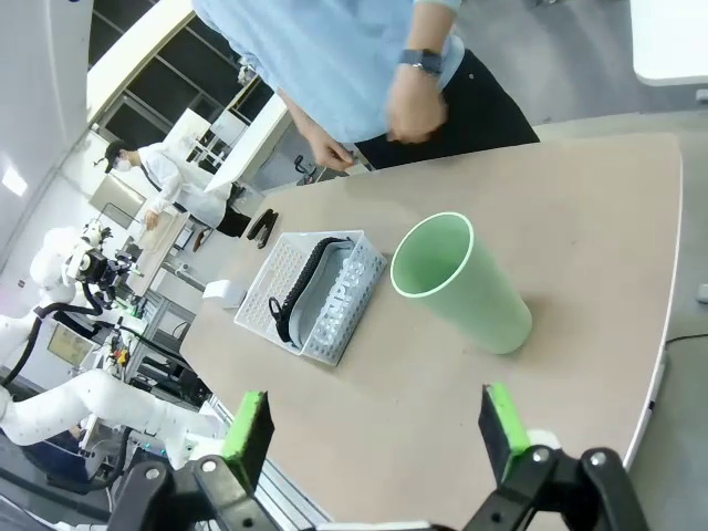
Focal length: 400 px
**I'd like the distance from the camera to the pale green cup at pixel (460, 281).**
0.31 m

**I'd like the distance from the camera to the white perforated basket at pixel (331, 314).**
0.57 m

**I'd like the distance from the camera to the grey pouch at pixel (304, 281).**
0.59 m

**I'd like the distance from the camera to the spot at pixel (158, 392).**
2.27 m

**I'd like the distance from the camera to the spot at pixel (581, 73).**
1.72 m

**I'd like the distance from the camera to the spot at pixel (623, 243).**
0.37 m

